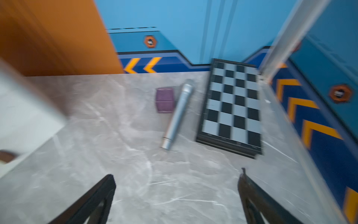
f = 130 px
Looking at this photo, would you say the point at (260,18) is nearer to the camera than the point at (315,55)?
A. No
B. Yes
A. No
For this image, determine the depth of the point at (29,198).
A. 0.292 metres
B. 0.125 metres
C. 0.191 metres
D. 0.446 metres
A. 0.292 metres
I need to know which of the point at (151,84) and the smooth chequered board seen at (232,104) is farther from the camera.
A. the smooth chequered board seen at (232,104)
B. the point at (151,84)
B. the point at (151,84)
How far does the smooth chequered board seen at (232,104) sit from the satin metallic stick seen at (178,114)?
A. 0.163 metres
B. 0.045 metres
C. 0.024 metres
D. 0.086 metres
A. 0.163 metres
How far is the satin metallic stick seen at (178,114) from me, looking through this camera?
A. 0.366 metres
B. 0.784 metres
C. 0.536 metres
A. 0.366 metres
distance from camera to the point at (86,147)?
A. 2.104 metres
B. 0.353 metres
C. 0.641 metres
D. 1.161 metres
B. 0.353 metres
